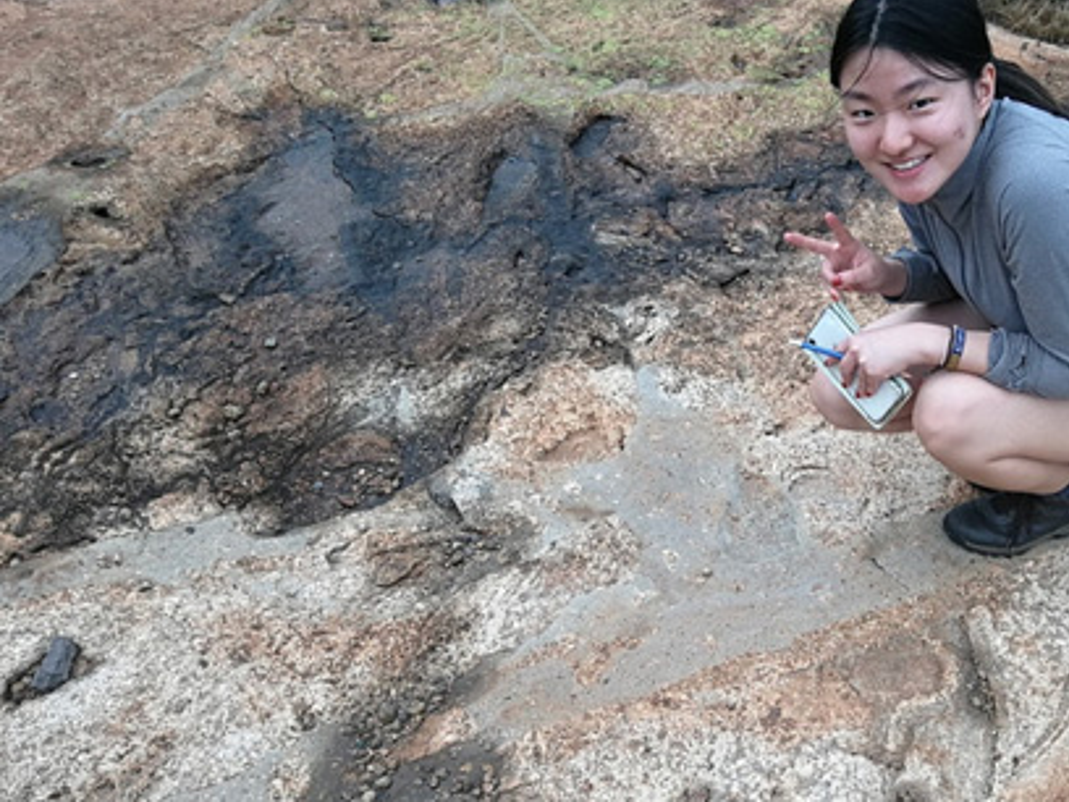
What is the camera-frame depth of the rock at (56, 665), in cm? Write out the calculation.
Edges: (63, 636), (43, 695)
Actual size parallel to the image plane: about 11.0 cm
Size in the image = sqrt((63 - 43)^2 + (695 - 636)^2) = 62 px
Focal length: about 1190 px
Distance = focal length * actual size / size in the image = 1190 * 11.0 / 62 = 211.1 cm
